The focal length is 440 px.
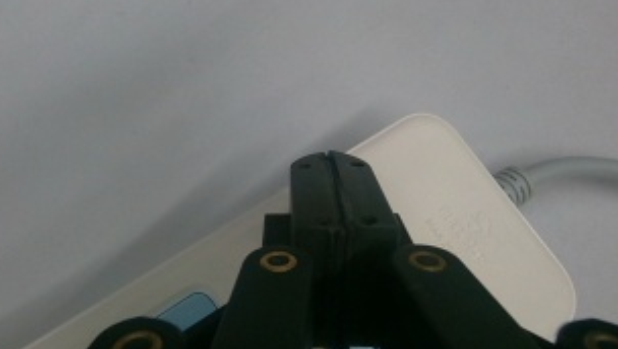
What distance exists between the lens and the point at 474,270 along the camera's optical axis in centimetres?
11.7

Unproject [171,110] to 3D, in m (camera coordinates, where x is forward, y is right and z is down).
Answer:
(0.144, -0.046, -0.021)

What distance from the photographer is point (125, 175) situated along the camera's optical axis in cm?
13.5

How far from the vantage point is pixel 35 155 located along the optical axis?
13.1 centimetres

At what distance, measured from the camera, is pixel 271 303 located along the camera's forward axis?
6.3 centimetres

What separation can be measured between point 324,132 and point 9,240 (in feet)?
0.337

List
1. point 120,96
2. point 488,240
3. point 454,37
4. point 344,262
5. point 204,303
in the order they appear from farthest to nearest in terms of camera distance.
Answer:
point 454,37
point 120,96
point 488,240
point 204,303
point 344,262

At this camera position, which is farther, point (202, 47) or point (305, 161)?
point (202, 47)

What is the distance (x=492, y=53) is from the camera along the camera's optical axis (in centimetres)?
17.9

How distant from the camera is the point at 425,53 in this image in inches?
6.78

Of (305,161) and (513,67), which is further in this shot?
(513,67)

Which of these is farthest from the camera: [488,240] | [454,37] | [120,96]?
[454,37]

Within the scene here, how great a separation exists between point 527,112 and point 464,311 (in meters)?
0.134

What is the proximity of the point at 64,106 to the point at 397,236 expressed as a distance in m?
0.116

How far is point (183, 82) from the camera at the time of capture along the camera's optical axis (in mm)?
148

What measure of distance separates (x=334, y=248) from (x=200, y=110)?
0.285 feet

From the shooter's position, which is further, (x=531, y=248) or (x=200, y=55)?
(x=200, y=55)

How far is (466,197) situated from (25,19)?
154 millimetres

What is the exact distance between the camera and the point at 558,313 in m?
0.118

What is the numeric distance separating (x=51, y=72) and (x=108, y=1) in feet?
0.110

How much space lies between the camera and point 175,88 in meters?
0.147

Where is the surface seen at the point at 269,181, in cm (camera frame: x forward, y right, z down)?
(14.4, -1.3, 0.2)

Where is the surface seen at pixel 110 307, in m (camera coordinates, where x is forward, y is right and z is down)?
(0.096, -0.044, 0.030)
